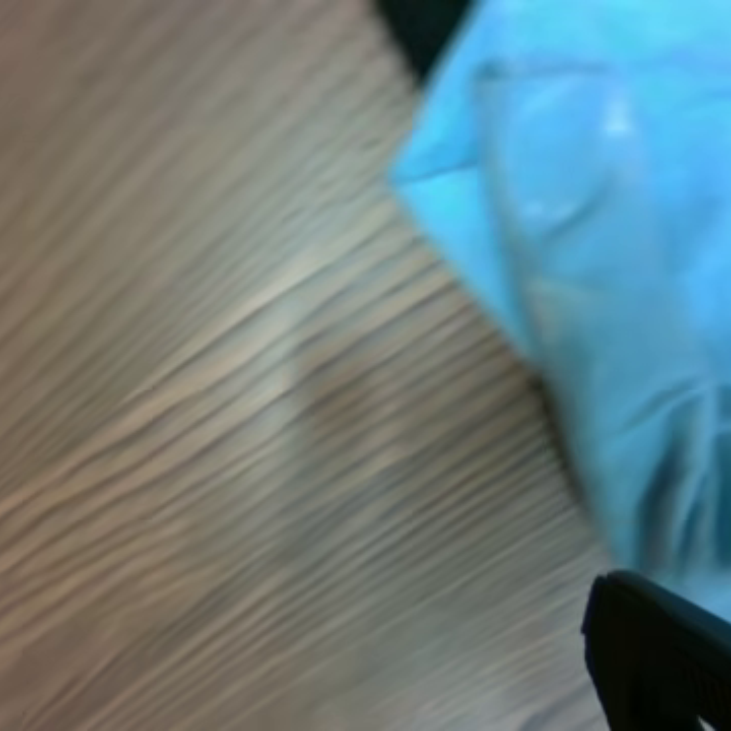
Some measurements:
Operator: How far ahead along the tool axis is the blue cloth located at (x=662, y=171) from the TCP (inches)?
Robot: 4
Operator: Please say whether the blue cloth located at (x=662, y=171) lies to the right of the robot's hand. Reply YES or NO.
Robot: YES
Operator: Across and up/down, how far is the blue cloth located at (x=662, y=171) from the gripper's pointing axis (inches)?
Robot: 4 right and 2 up
